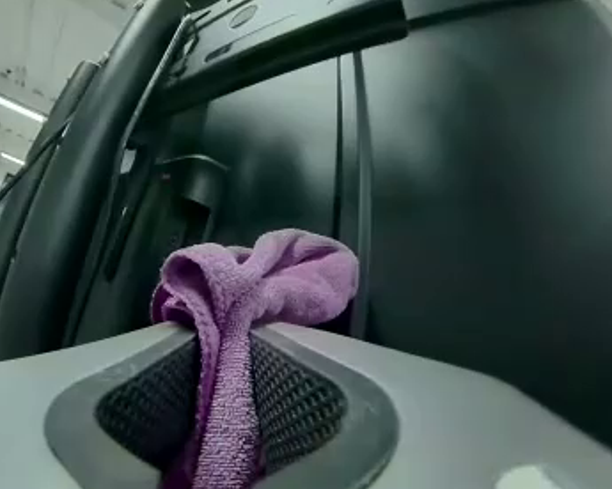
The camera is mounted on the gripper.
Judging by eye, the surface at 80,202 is 0.13 m from the camera.
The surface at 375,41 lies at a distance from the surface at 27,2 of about 2.77 m.
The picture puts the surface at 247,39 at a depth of 0.14 m.
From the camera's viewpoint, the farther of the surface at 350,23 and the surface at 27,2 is the surface at 27,2.
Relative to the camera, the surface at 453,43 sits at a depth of 0.18 m.
